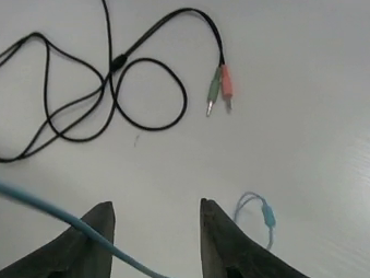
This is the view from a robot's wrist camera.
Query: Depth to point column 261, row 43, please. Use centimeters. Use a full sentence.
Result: Point column 261, row 43 sits 41.2cm from the camera.
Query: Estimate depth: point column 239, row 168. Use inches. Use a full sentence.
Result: Looking through the camera, point column 239, row 168 is about 15.0in away.
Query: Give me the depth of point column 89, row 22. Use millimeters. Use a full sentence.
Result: Measured from the camera, point column 89, row 22 is 483mm away.
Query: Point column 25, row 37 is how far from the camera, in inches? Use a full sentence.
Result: In this image, the depth of point column 25, row 37 is roughly 19.6in.
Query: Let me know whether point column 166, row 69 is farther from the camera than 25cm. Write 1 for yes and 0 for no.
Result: 1
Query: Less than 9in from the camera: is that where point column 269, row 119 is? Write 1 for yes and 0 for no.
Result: 0
